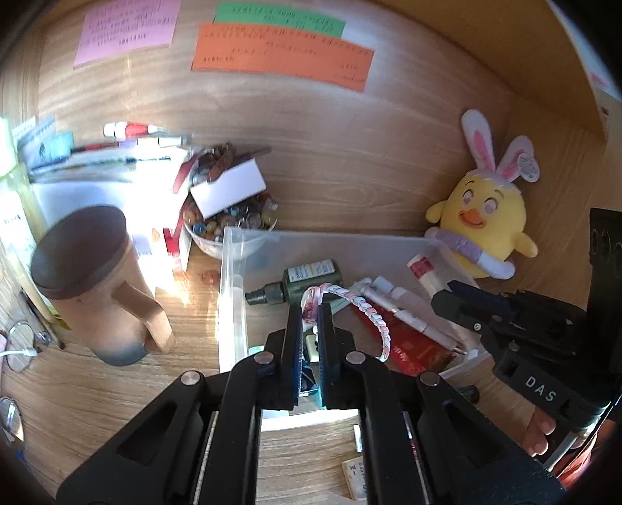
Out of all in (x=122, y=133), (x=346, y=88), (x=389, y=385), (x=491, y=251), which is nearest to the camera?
(x=389, y=385)

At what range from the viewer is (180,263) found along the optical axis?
0.223 metres

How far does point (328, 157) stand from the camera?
303 mm

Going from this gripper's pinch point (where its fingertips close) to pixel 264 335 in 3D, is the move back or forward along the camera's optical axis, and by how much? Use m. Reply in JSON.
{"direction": "forward", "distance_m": 0.082}

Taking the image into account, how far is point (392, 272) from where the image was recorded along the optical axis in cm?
29.3

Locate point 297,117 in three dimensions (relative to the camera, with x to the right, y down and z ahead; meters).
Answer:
(-0.018, -0.163, 0.257)

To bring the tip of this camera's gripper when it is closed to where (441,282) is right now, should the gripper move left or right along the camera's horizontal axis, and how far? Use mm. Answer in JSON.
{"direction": "right", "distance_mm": 92}

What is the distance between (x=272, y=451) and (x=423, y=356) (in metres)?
0.158

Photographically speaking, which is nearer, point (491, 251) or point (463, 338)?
point (463, 338)

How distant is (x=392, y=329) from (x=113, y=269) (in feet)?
0.810

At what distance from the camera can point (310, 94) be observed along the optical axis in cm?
24.0

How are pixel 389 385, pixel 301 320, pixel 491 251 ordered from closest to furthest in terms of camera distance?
pixel 389 385, pixel 301 320, pixel 491 251

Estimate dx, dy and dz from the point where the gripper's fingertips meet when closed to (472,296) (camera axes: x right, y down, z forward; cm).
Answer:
(10.8, -0.5, 0.1)

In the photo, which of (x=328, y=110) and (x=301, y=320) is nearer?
(x=301, y=320)

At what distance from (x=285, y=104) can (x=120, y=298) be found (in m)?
0.256

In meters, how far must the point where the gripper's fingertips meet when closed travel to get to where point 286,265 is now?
0.117

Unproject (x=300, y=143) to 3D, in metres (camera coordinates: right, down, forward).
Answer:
(-0.014, -0.137, 0.280)

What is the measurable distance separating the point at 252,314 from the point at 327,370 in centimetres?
16.5

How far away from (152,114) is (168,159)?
0.116 m

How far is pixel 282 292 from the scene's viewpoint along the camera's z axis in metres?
0.221

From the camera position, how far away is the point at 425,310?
233 mm

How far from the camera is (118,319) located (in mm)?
117

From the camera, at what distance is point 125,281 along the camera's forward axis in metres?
0.119

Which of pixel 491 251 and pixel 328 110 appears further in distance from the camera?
pixel 491 251

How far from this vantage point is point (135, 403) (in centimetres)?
12.7

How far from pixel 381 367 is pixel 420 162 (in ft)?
1.161

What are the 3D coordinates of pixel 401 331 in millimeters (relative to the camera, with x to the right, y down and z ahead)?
(92, 82, 225)
